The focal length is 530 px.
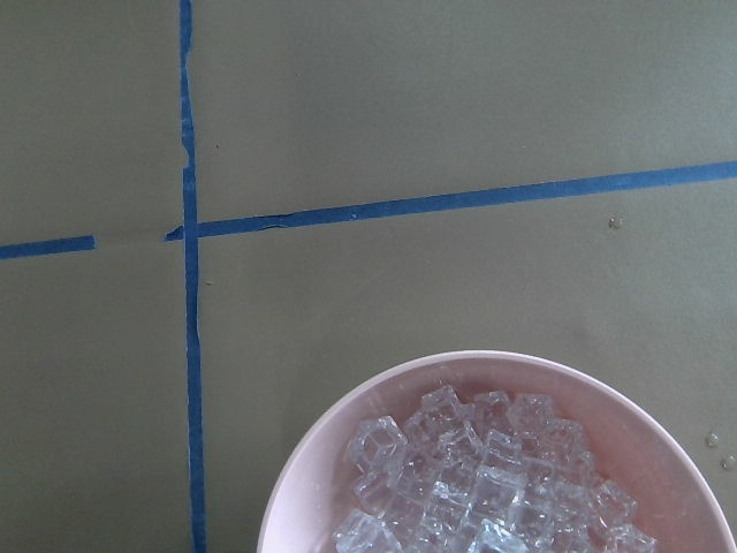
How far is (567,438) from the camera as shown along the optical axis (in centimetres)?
28.2

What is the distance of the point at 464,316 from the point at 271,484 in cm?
16.3

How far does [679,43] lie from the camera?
0.34m

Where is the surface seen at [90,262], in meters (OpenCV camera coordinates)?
(-0.197, -0.009, 0.376)

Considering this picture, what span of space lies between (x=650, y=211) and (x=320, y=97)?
0.23 m

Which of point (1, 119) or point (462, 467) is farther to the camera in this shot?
point (1, 119)

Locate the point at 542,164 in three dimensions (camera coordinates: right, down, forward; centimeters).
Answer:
(11.0, -7.1, 34.0)

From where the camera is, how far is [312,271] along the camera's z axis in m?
0.35

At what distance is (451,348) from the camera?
0.34m

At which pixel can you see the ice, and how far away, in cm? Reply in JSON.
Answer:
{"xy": [484, 484], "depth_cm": 27.7}

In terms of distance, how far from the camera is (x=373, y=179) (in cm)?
35.4

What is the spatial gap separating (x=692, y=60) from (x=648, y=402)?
0.706ft

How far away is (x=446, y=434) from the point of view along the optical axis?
28.9 cm

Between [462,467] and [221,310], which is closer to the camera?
[462,467]

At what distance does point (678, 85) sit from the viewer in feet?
1.09

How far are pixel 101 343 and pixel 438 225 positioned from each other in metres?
0.24

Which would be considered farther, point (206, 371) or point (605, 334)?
point (206, 371)

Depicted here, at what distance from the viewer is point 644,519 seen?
0.882ft
